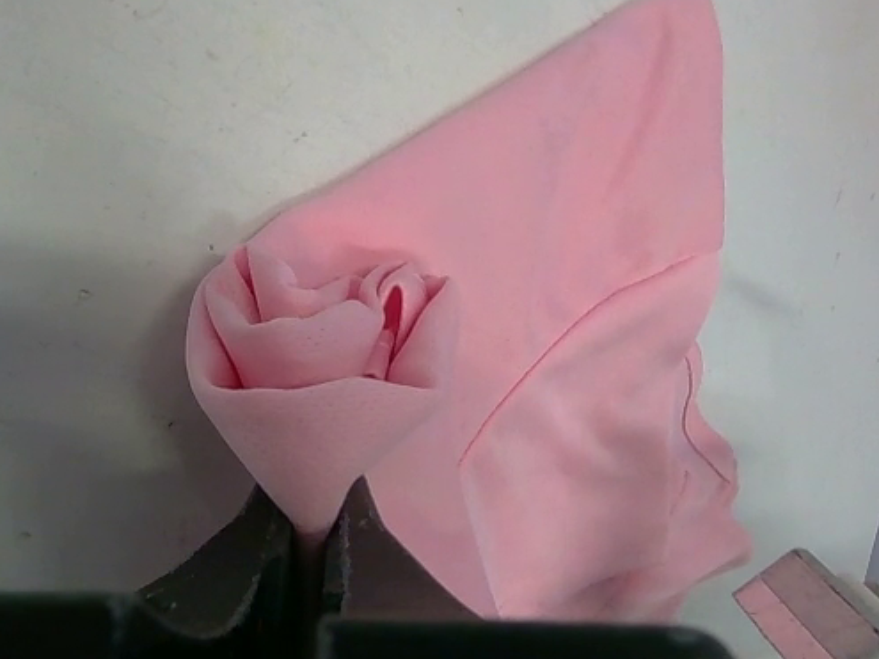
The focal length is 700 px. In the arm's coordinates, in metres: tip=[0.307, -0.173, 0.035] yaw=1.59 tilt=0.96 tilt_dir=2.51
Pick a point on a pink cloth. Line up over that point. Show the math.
Pink cloth: pixel (540, 396)
Going straight down, the gripper lands at: (258, 456)
Offset right in the image ≈ 0.097 m
Offset up in the image ≈ 0.006 m
Image right, in the arm's axes = (cos(yaw), sin(yaw)) = (cos(1.59), sin(1.59)) = (-0.019, 1.000)
Image up, in the arm's axes = (-sin(yaw), cos(yaw)) = (-1.000, -0.019)
Move = offset right × image right + offset up × image up = 0.097 × (-0.019, 1.000) + 0.006 × (-1.000, -0.019) = (-0.008, 0.097) m
New position = tip + move = (0.307, -0.173) + (-0.008, 0.097) = (0.299, -0.076) m
Length of the move = √((-0.008)² + 0.097²) = 0.097 m
Lined up before the move (within 0.02 m)? 0.097 ≥ 0.02, so no
